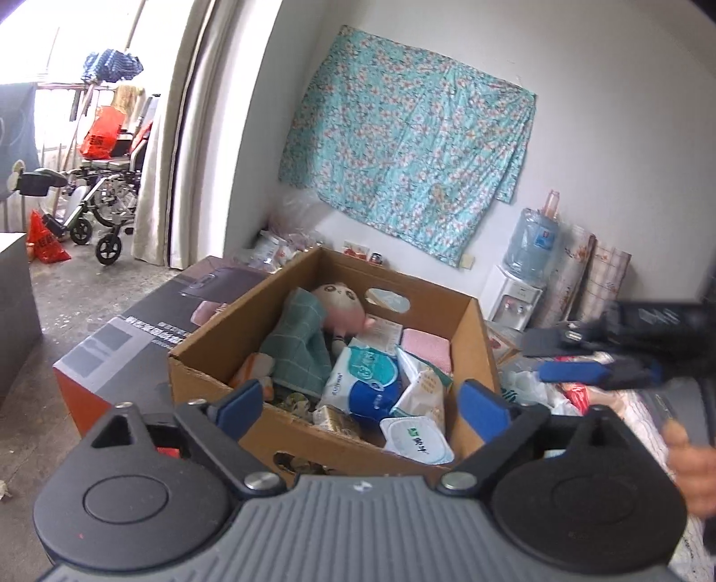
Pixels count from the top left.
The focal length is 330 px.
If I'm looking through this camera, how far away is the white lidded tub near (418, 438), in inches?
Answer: About 11.4 inches
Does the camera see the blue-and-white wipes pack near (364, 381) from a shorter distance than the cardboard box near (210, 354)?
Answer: No
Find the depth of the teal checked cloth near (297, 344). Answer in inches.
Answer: About 15.8 inches
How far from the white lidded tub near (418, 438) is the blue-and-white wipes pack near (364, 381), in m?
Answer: About 0.103 meters
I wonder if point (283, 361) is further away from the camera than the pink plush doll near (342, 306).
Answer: No
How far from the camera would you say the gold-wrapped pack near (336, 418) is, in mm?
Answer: About 309 millimeters
